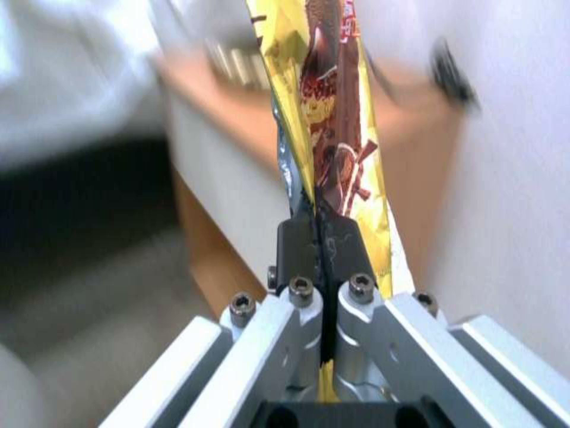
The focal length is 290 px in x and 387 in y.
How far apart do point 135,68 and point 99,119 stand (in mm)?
107

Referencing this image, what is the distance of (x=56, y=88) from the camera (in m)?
0.43

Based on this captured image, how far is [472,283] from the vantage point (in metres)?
0.55

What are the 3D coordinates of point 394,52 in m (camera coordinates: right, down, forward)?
(0.213, -0.236, 0.554)

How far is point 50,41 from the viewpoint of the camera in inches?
15.68

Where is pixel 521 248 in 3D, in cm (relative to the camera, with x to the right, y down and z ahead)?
(38.5, 4.1, 46.2)

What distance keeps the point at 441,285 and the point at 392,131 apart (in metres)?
0.41

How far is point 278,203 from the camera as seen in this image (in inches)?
10.73

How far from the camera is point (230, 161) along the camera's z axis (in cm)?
32.4

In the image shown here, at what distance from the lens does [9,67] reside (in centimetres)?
39.2

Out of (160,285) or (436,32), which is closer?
(436,32)

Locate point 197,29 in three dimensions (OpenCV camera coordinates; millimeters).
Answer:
(-184, -292, 603)

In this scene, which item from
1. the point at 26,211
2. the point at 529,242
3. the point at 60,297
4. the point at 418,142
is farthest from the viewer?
the point at 60,297

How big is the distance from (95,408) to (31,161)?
35.2 cm

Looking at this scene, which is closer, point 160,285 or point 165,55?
point 165,55

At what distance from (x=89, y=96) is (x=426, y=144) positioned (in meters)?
0.51

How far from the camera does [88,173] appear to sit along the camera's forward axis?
1.874ft

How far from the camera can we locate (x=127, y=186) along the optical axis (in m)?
0.64

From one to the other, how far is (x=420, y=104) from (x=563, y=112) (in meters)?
0.22

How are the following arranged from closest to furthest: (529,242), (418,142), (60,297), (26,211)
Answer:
(418,142) < (529,242) < (26,211) < (60,297)

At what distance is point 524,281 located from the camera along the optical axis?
0.47 m

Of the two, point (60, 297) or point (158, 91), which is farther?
point (60, 297)

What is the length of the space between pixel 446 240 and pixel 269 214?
43.6cm
